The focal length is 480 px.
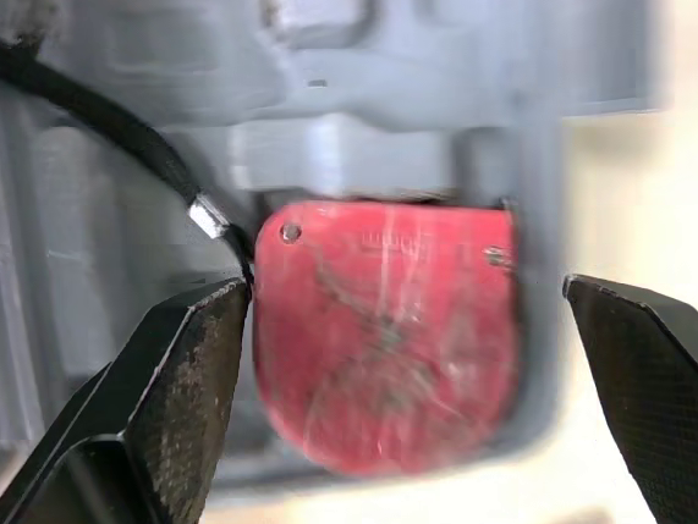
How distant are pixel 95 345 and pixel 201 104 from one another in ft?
0.182

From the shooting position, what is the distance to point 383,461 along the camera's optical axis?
0.317 ft

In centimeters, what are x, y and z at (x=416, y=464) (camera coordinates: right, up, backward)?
(1.4, -4.2, -9.8)

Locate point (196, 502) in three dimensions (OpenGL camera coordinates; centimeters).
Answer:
(-2.3, -3.6, -7.1)

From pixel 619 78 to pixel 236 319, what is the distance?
9.8 cm

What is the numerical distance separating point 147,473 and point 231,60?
7.9cm

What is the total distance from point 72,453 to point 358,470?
0.057m

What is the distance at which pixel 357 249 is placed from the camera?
0.099 metres

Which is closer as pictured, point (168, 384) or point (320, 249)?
point (168, 384)

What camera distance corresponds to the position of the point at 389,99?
10.3cm

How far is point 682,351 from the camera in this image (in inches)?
2.50

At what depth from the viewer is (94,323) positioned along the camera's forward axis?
3.99 inches

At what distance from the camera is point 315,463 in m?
0.101

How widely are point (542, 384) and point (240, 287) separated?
72 mm

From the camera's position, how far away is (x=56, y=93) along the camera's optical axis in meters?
0.095

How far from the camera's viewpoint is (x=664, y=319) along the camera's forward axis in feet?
0.226

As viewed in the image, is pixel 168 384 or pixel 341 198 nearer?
pixel 168 384

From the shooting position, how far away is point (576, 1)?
9.9cm

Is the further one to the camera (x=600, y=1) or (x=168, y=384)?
(x=600, y=1)

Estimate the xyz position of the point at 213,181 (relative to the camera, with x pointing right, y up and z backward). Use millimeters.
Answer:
(-29, 17, -102)

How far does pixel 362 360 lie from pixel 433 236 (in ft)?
0.099
